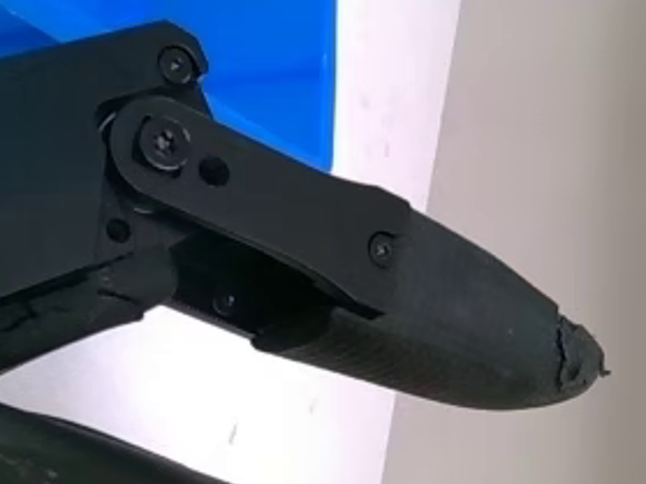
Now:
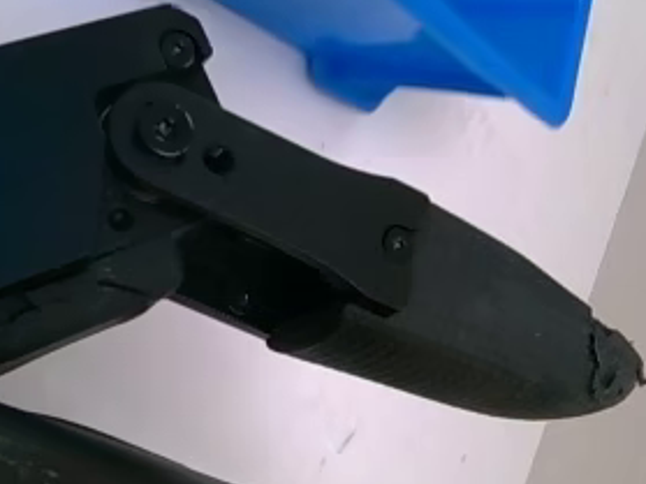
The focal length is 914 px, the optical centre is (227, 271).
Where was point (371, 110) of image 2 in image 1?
hidden
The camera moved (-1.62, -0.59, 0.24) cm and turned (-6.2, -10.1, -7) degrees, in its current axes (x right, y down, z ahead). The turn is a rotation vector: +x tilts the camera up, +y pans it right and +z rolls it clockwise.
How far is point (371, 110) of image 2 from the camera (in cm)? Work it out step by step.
Same point in image 1: hidden, so can't triangulate
Depth by eye ≈ 32.5 cm
